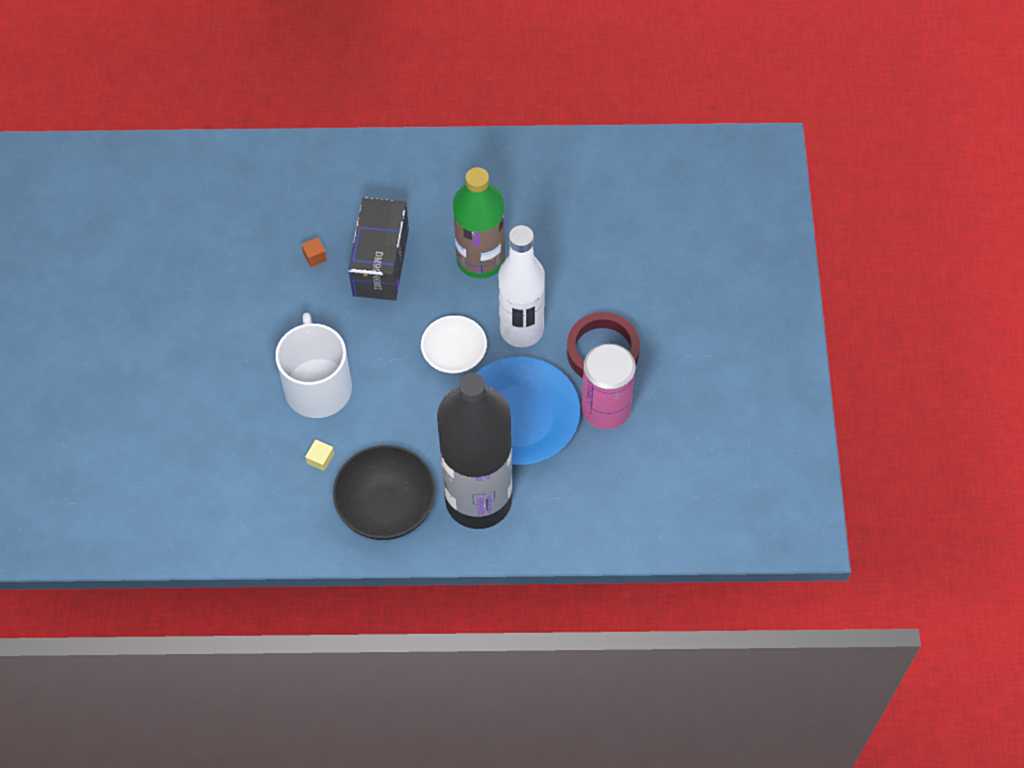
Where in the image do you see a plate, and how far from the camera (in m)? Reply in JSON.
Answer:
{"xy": [535, 406], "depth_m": 2.364}

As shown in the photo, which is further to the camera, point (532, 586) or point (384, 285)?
point (532, 586)

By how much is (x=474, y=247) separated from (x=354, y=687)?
667mm

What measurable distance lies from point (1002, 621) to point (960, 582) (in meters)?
0.094

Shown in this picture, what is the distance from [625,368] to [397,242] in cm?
38.0

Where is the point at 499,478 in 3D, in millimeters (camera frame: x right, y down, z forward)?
(-15, 116, 2175)

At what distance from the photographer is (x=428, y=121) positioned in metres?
3.501

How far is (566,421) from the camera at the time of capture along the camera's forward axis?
7.683 ft

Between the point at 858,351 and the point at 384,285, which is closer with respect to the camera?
the point at 384,285

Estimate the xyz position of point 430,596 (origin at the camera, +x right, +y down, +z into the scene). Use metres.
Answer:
(-0.139, 0.363, 3.022)

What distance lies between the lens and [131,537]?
2.282 m

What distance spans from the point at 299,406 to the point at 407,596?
762 millimetres

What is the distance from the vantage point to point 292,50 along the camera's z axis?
358.9cm

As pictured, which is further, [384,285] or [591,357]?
[384,285]

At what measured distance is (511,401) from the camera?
2.368m

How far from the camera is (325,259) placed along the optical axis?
2.476m

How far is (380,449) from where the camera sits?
229.2 centimetres

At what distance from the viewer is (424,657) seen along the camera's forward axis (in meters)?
1.926
